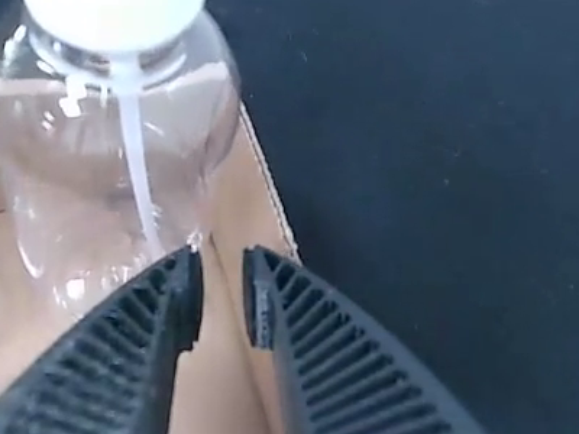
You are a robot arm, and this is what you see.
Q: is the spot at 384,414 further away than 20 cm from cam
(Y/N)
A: N
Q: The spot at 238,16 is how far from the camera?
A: 23.5 cm
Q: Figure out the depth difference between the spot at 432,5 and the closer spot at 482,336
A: 6.3 cm
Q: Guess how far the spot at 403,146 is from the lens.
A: 21.8 cm
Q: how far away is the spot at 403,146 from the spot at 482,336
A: 6.6 cm
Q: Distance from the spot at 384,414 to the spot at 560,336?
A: 12.3 cm
